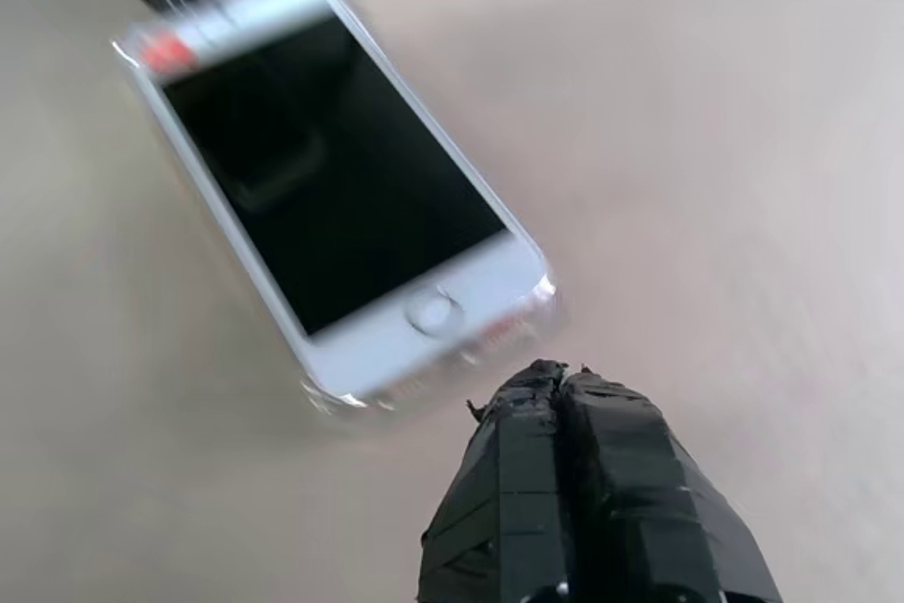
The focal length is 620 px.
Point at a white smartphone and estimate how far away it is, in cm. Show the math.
Pixel: (394, 270)
Endpoints: (228, 239), (435, 122)
Span in pixels = sqrt((435 - 228)**2 + (239 - 122)**2) = 238 px
Actual span ~ 5.9 cm
Depth = focal length * actual span / span in pixels = 620 * 5.9 / 238 = 15.4 cm
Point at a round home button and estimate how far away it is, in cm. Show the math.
Pixel: (434, 315)
Endpoints: (415, 295), (451, 331)
Span in pixels = sqrt((451 - 415)**2 + (331 - 295)**2) = 51 px
Actual span ~ 1.2 cm
Depth = focal length * actual span / span in pixels = 620 * 1.2 / 51 = 14.6 cm
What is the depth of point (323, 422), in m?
0.13
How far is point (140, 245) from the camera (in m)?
0.14
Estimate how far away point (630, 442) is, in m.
0.07
